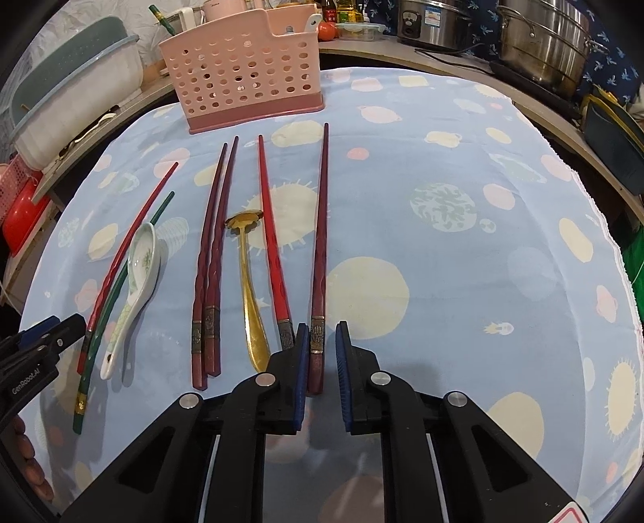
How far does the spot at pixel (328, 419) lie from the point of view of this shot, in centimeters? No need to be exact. The spot at pixel (328, 419) sits about 10 cm away.
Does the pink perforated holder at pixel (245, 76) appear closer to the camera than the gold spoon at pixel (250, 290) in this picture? No
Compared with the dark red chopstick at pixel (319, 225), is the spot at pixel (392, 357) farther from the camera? No
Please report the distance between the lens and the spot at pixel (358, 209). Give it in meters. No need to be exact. 0.17 m or so.
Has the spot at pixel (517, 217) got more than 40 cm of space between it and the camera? No
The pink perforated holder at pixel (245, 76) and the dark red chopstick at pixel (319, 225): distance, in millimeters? Best guess: 214 mm.
